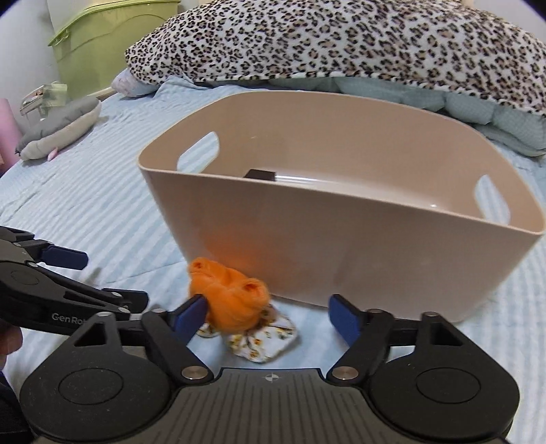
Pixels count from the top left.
Q1. Tell me the distance from the viewpoint to point x=268, y=273. I need it in m. No need to be exact.
A1. 0.17

Q2. Find which of point x=120, y=75 and point x=203, y=205 lies farther from the camera.
A2. point x=120, y=75

Q3. what depth is point x=236, y=187 at
I need it in m. No need to be exact.
A3. 0.12

Q4. Would you say point x=419, y=198 sits under 0.7 metres away from the camera?
A4. yes

Q5. Pick the farther one: point x=259, y=119 or point x=387, y=289.
A5. point x=259, y=119

